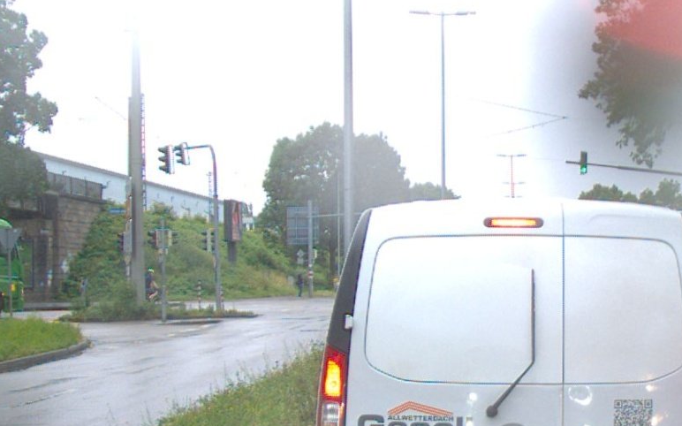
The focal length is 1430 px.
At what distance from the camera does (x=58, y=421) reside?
16.4 meters

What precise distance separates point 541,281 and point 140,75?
49660mm

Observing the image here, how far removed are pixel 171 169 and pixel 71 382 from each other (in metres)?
39.0

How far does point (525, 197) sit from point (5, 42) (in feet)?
92.7

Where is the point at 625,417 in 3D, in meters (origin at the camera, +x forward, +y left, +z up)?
(5.36, -1.09, -0.75)

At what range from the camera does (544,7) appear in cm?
539

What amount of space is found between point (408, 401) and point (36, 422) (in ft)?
38.8

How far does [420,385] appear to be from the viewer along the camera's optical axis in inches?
215

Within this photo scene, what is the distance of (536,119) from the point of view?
5441mm

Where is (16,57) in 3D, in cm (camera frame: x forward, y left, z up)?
(3381, 723, 332)

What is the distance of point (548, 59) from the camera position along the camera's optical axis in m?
5.38

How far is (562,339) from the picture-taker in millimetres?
5396

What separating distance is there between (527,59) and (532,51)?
0.05m

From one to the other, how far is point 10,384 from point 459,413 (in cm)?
1900

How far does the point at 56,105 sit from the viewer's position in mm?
32765

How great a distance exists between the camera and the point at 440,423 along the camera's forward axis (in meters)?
5.46

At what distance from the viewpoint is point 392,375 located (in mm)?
5513

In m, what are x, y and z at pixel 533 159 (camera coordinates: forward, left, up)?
(5.41, -0.73, 0.19)
